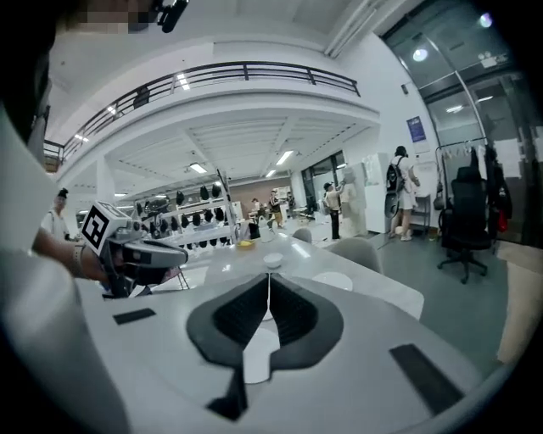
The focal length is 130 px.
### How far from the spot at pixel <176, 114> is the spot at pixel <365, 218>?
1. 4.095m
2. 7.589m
1

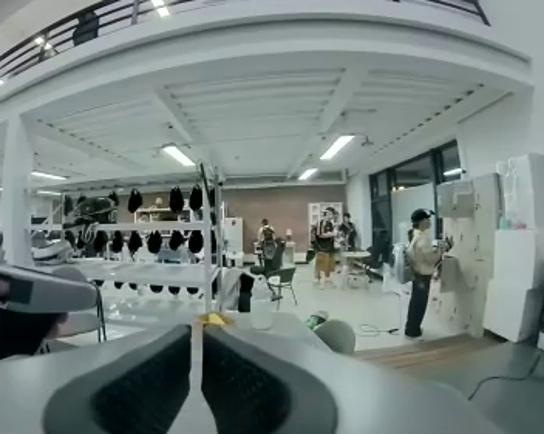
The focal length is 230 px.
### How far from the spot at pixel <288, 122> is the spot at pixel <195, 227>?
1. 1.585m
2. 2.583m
2

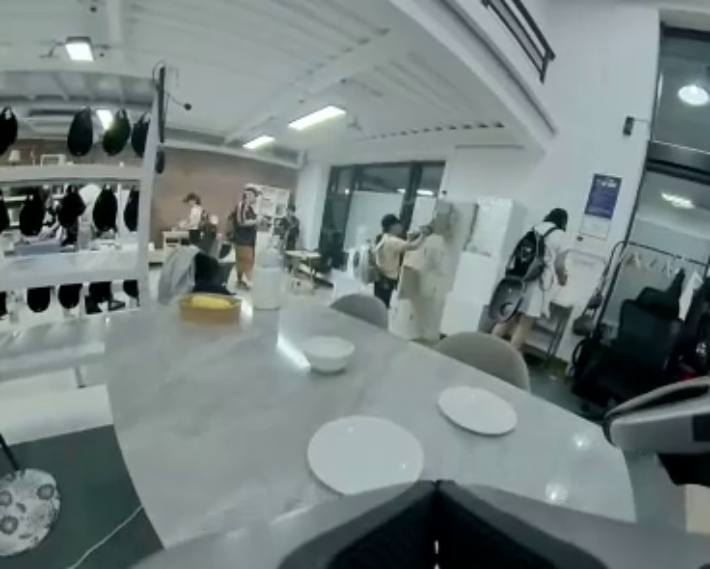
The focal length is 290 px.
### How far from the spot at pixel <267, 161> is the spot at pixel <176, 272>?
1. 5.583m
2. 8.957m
1

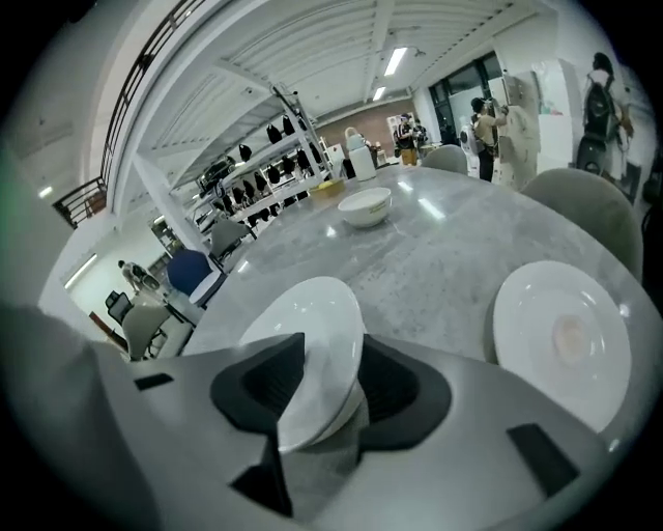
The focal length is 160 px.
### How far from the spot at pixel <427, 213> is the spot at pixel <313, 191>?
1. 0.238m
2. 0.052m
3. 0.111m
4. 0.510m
4

